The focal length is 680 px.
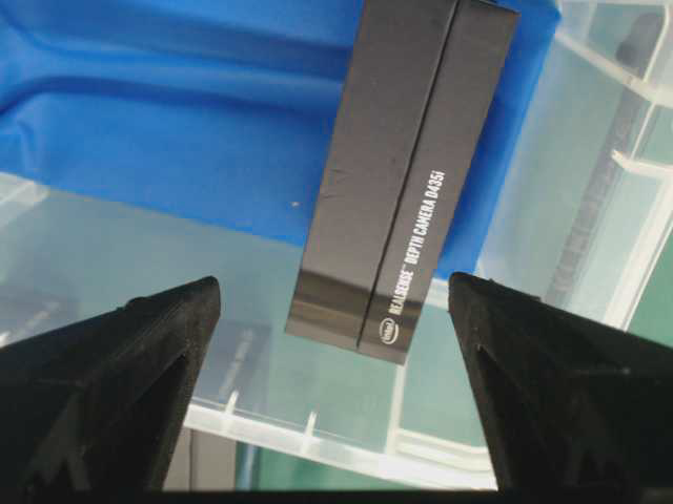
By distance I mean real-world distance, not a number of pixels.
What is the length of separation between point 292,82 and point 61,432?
25.9 centimetres

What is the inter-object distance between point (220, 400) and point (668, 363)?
0.185 meters

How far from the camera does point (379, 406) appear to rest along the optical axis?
0.876 ft

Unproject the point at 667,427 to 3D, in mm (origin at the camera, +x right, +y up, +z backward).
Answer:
(39, -19, -79)

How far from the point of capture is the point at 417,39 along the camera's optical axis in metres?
0.234

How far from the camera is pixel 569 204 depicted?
23.6 centimetres

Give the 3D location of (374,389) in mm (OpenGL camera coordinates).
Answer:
(17, -52, -276)

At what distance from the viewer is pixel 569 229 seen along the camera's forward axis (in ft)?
0.751

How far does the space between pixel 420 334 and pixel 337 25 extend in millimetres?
150

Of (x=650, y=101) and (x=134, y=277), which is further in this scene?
(x=134, y=277)

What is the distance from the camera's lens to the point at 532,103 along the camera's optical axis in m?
0.311

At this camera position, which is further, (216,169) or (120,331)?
(216,169)

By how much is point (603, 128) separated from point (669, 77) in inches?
1.28

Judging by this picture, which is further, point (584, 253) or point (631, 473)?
point (584, 253)

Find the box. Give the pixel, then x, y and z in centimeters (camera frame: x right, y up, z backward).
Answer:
(405, 177), at (2.7, 3.1, -25.1)

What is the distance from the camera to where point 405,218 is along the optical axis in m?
0.256

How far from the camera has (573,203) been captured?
0.756 ft

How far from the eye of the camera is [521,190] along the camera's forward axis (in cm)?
30.6
